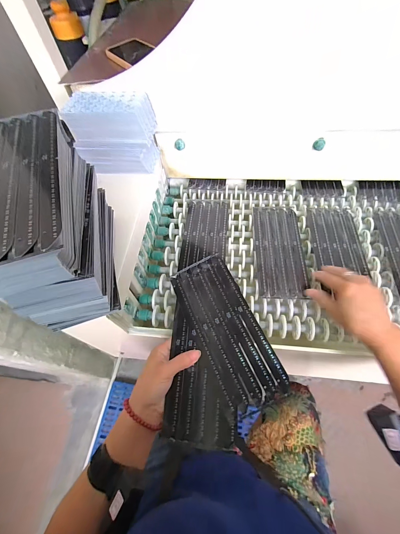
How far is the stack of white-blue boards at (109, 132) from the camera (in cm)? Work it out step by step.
Endpoints: (59, 115), (155, 115)
Physical size: about 19.6 cm
Size in pixels = 155 - 59 = 96 px
Focal length: about 240 px
Distance from the camera = focal length * physical size / size in pixels = 240 * 19.6 / 96 = 49.0 cm
